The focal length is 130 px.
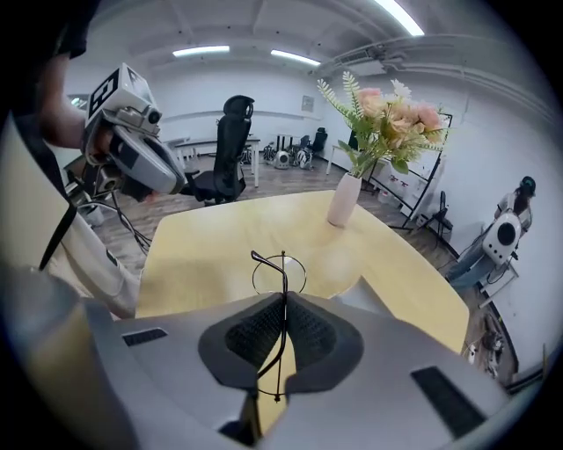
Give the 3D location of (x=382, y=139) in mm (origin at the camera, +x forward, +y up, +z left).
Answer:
(156, 136, -149)

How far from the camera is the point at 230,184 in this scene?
106.1cm

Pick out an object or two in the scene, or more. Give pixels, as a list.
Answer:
- glasses [280,274]

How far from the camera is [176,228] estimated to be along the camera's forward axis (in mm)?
269

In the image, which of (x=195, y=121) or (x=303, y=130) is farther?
(x=303, y=130)

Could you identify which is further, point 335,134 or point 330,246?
point 335,134

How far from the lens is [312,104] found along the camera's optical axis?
11.692ft

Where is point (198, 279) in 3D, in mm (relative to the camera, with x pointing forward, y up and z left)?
(185, -85, 140)

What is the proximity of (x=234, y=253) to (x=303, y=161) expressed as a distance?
3646 mm

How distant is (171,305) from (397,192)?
3.36 m

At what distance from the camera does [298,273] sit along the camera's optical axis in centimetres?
21.8

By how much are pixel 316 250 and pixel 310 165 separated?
11.875ft

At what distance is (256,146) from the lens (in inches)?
69.15

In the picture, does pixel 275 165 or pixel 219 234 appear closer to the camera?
pixel 219 234

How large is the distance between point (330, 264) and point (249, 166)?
11.414 feet

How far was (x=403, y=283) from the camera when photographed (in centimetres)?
20.7

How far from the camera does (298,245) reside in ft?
0.88

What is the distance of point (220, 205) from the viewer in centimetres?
36.1
